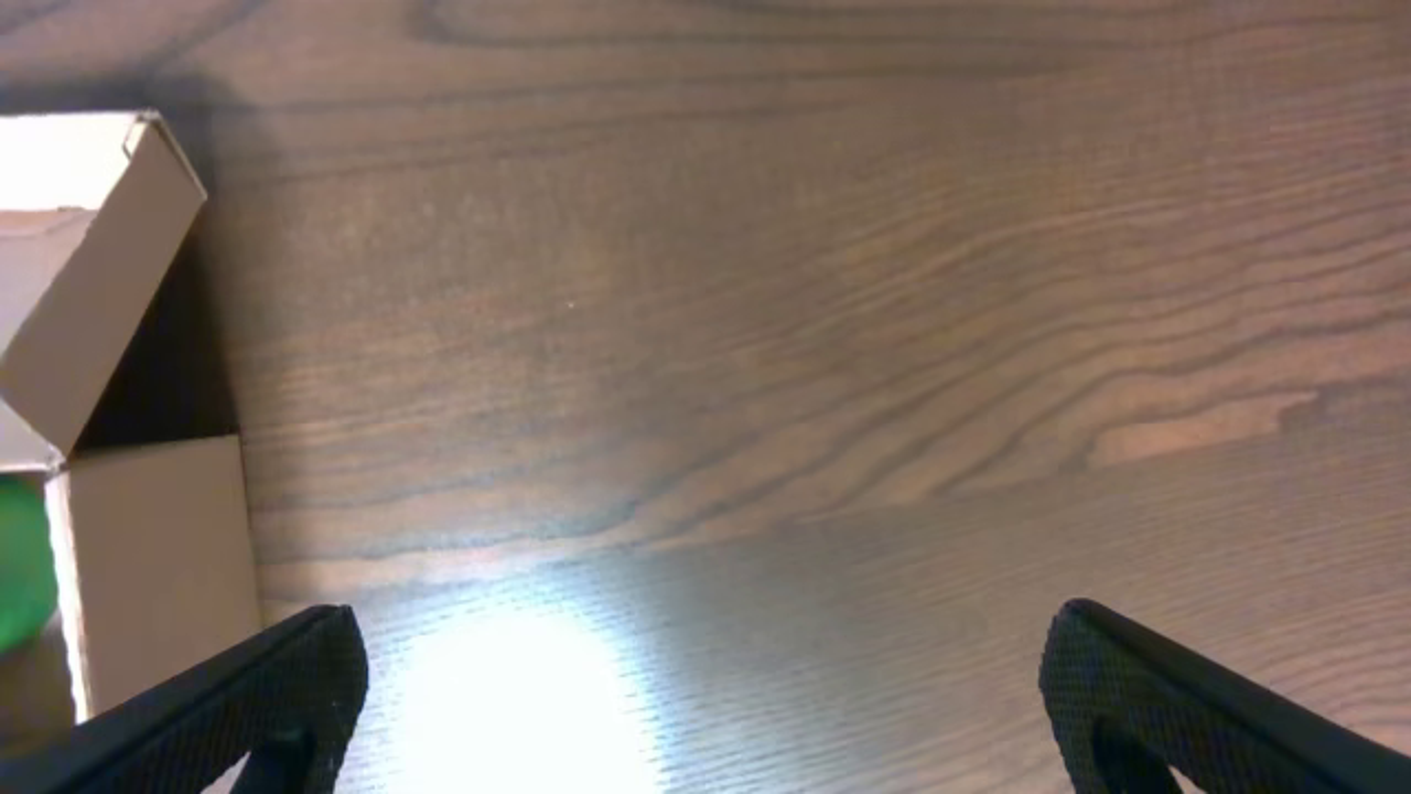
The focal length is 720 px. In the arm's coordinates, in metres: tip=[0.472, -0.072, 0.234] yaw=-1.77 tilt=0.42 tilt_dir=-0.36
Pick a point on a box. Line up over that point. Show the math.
Box: at (76, 206)
Going straight down, the gripper lands at: (665, 459)
Offset right in the picture: about -0.256 m
Offset up in the picture: about 0.112 m
Picture right, in the arm's axes = (cos(yaw), sin(yaw)) = (cos(-1.77), sin(-1.77)) = (-0.198, -0.980)
Picture up, in the arm's axes = (-sin(yaw), cos(yaw)) = (0.980, -0.198)
Move = offset right * picture right + offset up * picture up = -0.256 * (-0.198, -0.980) + 0.112 * (0.980, -0.198) = (0.160, 0.229) m
Goal = tip + move = (0.472, -0.072) + (0.160, 0.229) = (0.632, 0.157) m
Distance to move = sqrt(0.160^2 + 0.229^2) = 0.279 m
Already lined up (within 0.02 m)? 0.279 >= 0.02, so no
